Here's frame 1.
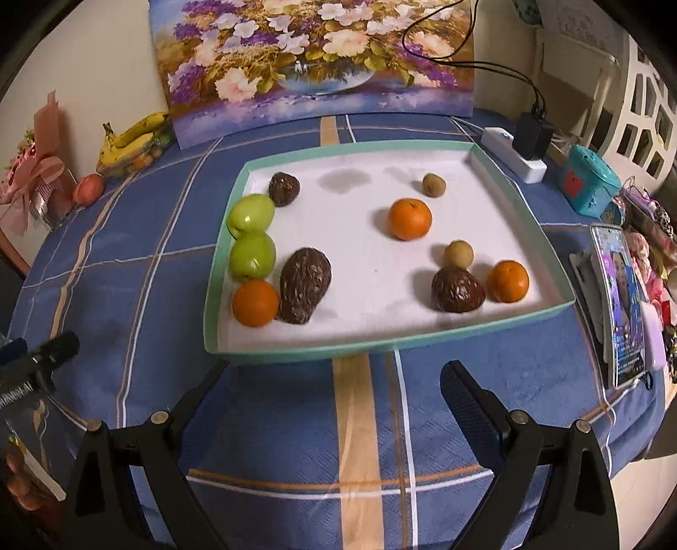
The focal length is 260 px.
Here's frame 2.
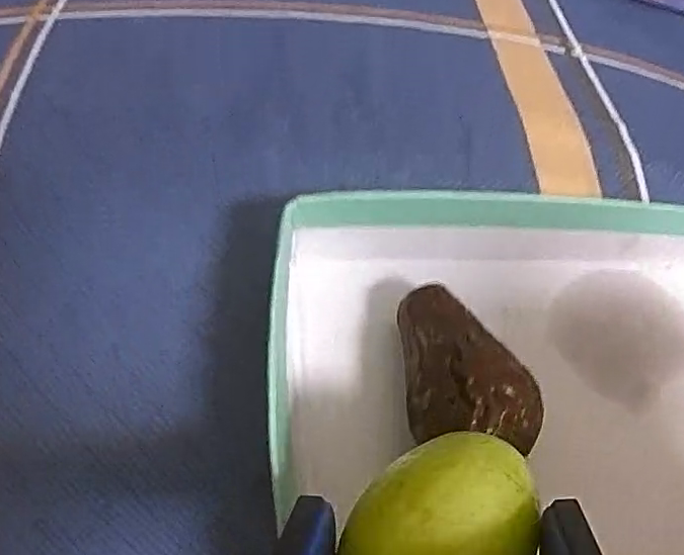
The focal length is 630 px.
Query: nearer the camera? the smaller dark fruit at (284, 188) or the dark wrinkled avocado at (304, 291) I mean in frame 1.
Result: The dark wrinkled avocado is closer to the camera.
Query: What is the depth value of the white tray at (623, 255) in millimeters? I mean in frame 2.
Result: Close to 197 millimeters.
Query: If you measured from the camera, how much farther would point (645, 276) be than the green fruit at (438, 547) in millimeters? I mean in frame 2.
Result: 100 millimeters behind.
